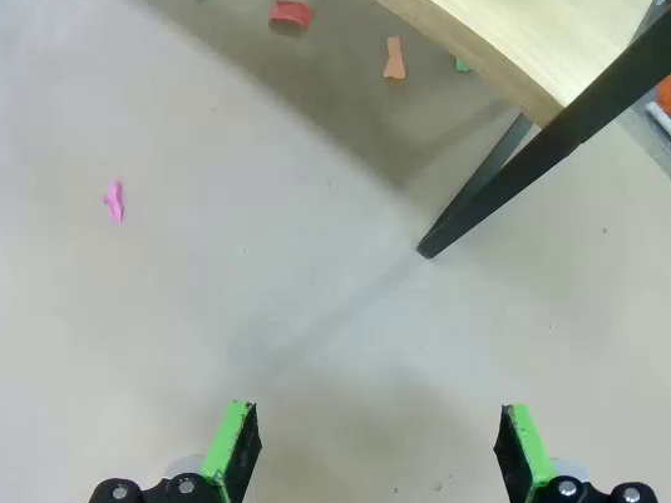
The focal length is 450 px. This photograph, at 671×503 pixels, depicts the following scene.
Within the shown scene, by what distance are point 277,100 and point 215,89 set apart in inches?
1.69

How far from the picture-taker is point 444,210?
274 mm

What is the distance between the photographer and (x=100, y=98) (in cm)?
27.1

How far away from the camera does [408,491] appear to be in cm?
23.7

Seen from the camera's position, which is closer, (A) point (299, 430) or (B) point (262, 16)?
(A) point (299, 430)

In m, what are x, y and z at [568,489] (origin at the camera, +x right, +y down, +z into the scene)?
(0.053, 0.054, 0.084)

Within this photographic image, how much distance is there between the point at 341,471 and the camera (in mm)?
237

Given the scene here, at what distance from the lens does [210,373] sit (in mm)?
243

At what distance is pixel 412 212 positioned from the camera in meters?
0.27

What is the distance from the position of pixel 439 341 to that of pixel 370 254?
0.216ft

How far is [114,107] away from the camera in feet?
0.89

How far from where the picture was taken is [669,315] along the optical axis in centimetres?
27.6

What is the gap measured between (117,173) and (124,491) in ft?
0.74

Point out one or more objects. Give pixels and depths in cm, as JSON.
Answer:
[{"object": "pink scrap", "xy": [113, 200], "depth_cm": 25.7}]

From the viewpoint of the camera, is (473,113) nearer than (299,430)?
No

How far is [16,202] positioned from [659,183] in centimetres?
47.9

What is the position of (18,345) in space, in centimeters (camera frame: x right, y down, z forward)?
(-20.2, 5.6, 23.3)

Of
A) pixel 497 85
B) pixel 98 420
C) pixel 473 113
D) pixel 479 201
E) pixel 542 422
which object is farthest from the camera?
pixel 473 113
